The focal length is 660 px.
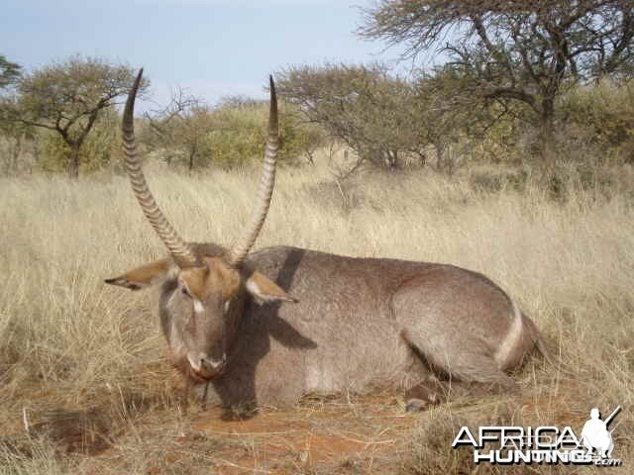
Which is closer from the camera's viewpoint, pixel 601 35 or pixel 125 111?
pixel 125 111

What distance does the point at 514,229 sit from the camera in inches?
329

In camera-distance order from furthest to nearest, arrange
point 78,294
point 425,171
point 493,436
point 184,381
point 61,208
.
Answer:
point 425,171, point 61,208, point 78,294, point 184,381, point 493,436

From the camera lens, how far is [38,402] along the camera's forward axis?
180 inches

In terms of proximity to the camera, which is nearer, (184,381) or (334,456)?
(334,456)

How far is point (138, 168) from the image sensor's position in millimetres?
4031

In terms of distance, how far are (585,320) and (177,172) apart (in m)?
13.3

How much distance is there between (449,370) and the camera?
14.7 ft

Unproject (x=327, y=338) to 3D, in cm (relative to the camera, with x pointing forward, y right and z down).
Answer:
(471, 7, 72)

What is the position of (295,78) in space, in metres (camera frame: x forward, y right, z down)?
(18.05, -0.58, -4.33)

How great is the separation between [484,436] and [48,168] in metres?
16.8

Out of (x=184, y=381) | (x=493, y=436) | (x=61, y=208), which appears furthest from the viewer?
(x=61, y=208)

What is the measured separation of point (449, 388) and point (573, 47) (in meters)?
8.84

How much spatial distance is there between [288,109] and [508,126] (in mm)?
7077

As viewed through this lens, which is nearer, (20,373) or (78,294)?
(20,373)

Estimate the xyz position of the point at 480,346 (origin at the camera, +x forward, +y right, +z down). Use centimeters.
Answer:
(450, 111, 74)

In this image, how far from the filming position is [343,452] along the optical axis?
12.4ft

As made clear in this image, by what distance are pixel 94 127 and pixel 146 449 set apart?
56.6 ft

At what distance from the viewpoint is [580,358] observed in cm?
488

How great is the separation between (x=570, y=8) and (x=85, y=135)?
39.9ft

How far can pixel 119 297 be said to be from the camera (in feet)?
19.6

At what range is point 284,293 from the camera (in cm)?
425

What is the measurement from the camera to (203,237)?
8625 mm
